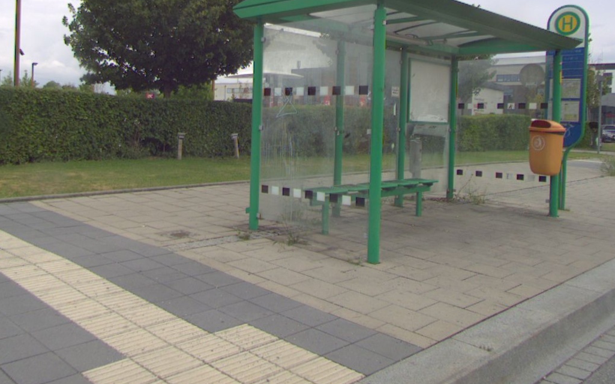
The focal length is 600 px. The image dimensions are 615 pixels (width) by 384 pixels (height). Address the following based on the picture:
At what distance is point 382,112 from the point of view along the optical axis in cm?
546

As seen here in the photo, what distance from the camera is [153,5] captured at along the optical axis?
38.6 feet

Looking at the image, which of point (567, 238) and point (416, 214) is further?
point (416, 214)

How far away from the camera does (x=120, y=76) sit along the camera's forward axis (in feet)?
46.3

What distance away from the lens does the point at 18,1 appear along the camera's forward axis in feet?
54.9

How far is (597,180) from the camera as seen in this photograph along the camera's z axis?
13895 mm

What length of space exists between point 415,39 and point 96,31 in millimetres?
7412

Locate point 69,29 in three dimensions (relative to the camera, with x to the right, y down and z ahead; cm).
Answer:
(-580, -381, 1360)

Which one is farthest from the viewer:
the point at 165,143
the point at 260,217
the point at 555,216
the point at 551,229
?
the point at 165,143

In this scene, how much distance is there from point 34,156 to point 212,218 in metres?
5.99

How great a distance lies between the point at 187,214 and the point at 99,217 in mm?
1111

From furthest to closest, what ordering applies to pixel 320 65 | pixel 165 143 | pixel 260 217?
pixel 165 143, pixel 320 65, pixel 260 217

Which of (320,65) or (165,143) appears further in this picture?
(165,143)

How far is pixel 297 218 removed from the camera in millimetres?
7088

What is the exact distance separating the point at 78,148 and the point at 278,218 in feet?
21.3

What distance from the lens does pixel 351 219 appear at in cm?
734

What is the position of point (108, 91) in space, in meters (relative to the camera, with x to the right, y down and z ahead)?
(-4.17, -2.01, 11.93)

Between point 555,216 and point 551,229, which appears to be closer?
point 551,229

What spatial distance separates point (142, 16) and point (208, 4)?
1.63m

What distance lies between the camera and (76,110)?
1129 centimetres

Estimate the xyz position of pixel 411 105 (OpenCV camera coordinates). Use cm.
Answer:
(146, -120, 884)

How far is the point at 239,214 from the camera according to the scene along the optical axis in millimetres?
7287

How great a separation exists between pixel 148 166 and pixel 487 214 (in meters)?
5.93
